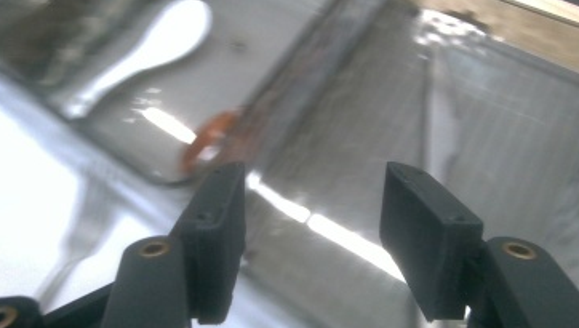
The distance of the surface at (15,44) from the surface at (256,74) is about 21.1 centimeters.
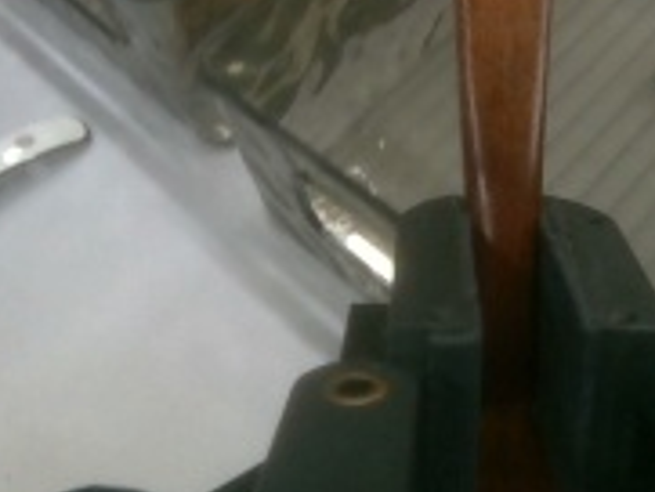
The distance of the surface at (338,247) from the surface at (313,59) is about 5.8 centimeters.
